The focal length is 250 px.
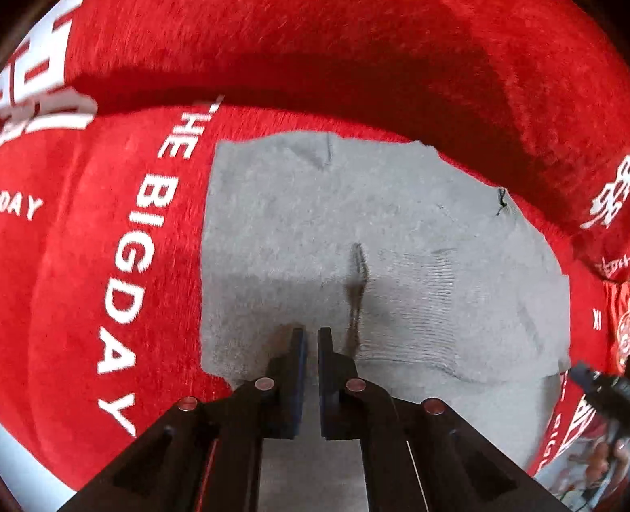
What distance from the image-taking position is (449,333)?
16.1 cm

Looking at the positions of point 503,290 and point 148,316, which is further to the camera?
point 503,290

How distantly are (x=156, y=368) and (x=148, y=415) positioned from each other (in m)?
0.04

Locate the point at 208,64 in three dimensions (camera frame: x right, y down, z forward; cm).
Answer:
(-9.7, -17.8, 16.3)

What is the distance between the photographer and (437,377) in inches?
5.86

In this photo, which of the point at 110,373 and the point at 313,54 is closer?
the point at 110,373

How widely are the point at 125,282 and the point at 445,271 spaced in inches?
9.51

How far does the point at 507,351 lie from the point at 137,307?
0.31 m

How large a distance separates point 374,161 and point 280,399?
193 millimetres

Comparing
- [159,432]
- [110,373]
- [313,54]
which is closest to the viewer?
[159,432]

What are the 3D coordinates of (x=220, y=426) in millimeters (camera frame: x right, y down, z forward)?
(-31, 54, 62)

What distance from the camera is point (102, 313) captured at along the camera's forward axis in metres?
0.12

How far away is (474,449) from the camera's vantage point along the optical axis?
4.3cm

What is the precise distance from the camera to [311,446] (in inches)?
4.79

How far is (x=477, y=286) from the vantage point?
0.18m

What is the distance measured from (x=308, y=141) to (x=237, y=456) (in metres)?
0.21

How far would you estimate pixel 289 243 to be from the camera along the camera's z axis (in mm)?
159

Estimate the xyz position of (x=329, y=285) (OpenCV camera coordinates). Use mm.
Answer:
(9, 19, 155)

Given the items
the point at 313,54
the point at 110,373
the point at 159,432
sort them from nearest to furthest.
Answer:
the point at 159,432, the point at 110,373, the point at 313,54

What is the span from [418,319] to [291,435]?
0.13 meters

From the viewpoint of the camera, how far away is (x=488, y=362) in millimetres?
162

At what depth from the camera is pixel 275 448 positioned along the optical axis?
0.12m

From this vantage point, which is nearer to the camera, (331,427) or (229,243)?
(331,427)
